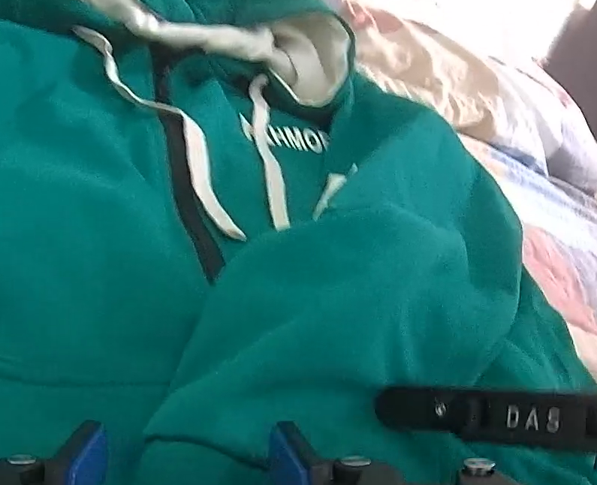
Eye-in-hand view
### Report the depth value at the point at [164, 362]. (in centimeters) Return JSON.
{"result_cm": 22.5}

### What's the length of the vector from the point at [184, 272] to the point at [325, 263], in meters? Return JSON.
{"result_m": 0.068}

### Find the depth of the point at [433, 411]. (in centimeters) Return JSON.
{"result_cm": 20.3}

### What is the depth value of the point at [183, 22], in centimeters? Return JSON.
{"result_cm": 47.2}

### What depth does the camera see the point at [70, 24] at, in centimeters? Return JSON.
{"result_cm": 42.6}

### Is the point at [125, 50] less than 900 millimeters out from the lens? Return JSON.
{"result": true}

